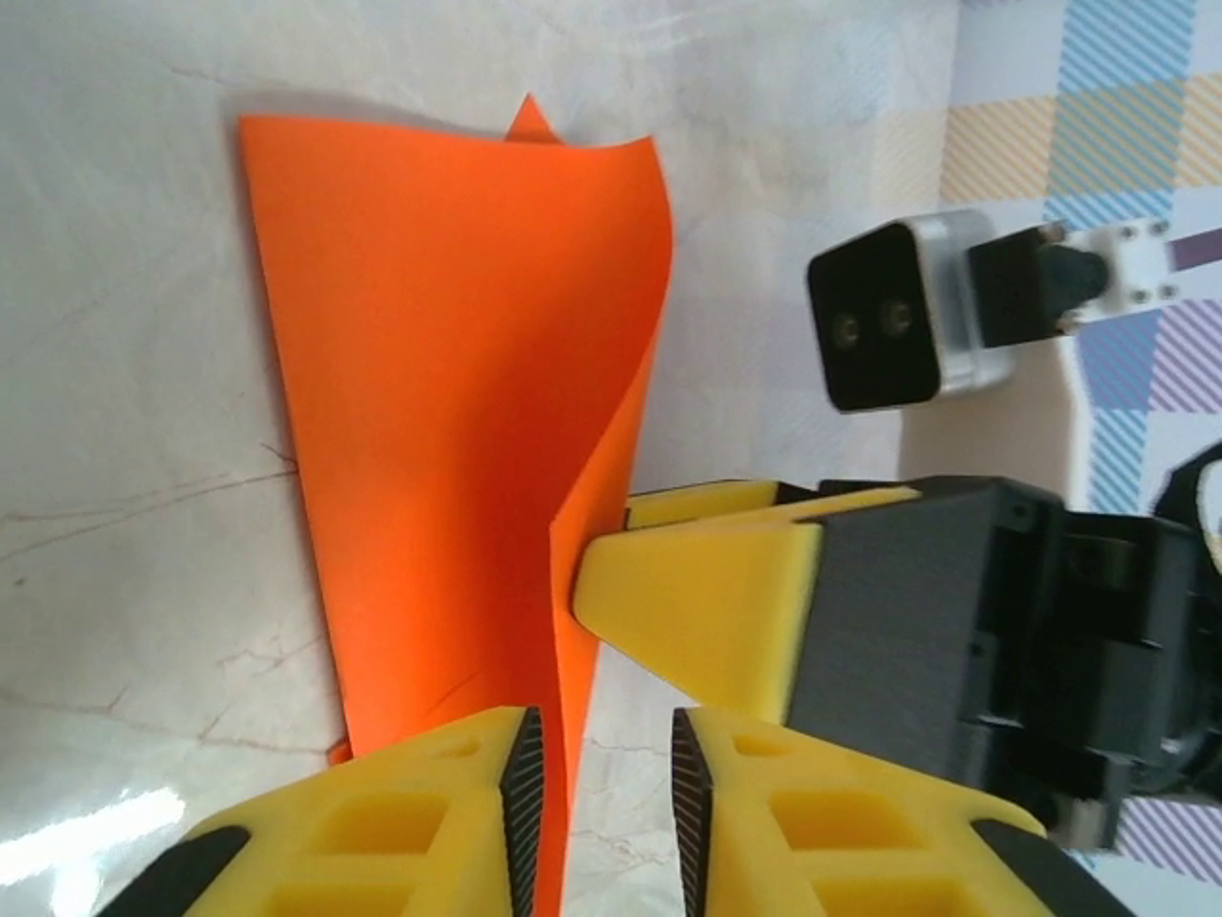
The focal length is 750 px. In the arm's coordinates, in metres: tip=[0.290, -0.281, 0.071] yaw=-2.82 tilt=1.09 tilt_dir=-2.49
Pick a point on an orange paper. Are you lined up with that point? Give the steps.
Orange paper: at (468, 287)
Where the gripper would land if it went straight down: (310, 660)
Error right in the picture ~ 0.032 m
Error up in the picture ~ 0.059 m
Picture right, in the arm's axes = (cos(yaw), sin(yaw)) = (cos(-2.82), sin(-2.82)) = (-0.949, -0.316)
Picture up, in the arm's axes = (-sin(yaw), cos(yaw)) = (0.316, -0.949)
Move = error right * picture right + error up * picture up = 0.032 * (-0.949, -0.316) + 0.059 * (0.316, -0.949) = (-0.012, -0.066) m
New position = tip + move = (0.290, -0.281) + (-0.012, -0.066) = (0.278, -0.347) m
Distance to move = sqrt((-0.012)**2 + (-0.066)**2) = 0.067 m
Lined up (within 0.02 m)? 0.067 >= 0.02, so no
